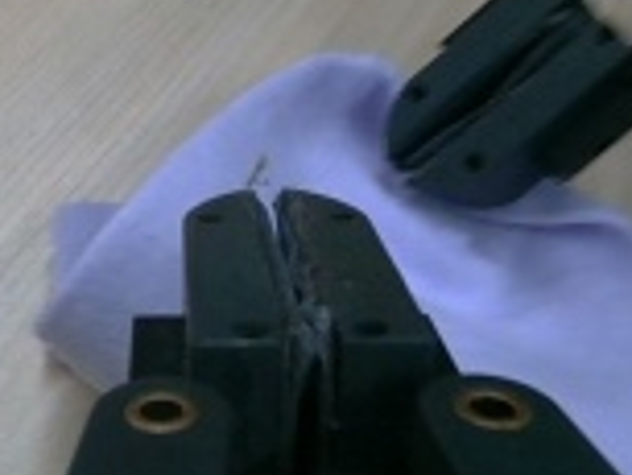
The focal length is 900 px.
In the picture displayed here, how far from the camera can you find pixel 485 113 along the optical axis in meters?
0.147

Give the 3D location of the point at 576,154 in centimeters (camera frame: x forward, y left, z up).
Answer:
(14.8, -4.1, 1.3)

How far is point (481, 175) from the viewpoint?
145mm

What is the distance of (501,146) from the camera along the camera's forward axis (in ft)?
0.473

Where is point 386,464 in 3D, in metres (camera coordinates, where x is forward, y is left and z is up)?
(0.076, -0.005, -0.019)

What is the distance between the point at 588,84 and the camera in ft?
0.456

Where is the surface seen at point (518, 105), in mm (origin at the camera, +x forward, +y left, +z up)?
(143, -31, 21)

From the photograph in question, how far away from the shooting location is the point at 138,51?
0.188m

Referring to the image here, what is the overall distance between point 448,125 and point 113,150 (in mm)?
65

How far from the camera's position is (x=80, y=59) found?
18.2 centimetres

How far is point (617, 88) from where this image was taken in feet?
0.462

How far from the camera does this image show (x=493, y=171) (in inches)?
5.71

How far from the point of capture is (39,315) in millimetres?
150
